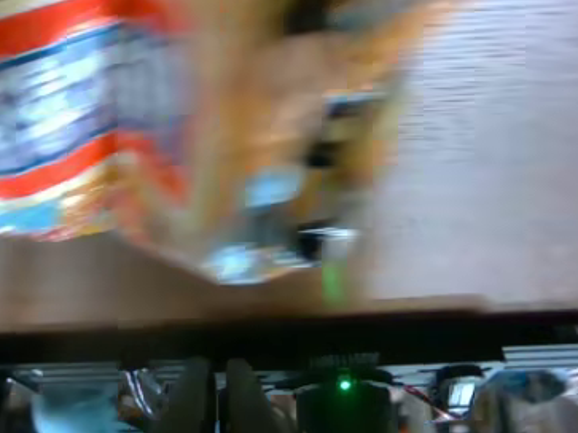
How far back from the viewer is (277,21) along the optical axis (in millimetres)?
134

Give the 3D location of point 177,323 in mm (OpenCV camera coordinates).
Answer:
(-71, 68, 325)

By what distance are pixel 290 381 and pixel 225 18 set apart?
0.270 m

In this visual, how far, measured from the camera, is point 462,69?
0.515ft

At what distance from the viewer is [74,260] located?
24.3 cm

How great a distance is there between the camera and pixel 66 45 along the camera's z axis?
133 millimetres

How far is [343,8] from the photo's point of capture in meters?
0.133

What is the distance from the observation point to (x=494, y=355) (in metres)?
0.339

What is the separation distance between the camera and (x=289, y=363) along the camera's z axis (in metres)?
0.337

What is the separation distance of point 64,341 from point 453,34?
12.00 inches

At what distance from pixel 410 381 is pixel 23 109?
0.958 ft

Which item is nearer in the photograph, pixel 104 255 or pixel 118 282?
pixel 104 255

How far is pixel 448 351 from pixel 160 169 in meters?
0.234

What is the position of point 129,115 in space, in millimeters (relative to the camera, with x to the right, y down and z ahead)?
(-51, -32, 159)

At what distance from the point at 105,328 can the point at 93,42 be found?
23.7 cm

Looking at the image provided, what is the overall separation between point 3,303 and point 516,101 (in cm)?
27.4

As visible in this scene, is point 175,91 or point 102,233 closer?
point 175,91

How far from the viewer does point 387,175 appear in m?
0.201

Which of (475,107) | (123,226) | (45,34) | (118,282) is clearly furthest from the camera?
(118,282)

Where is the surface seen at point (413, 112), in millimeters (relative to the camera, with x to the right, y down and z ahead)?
(39, -33, 171)

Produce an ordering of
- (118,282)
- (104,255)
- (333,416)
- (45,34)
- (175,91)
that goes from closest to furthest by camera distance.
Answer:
(45,34), (175,91), (104,255), (118,282), (333,416)

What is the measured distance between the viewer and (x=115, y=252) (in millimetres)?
238

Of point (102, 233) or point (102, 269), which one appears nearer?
point (102, 233)
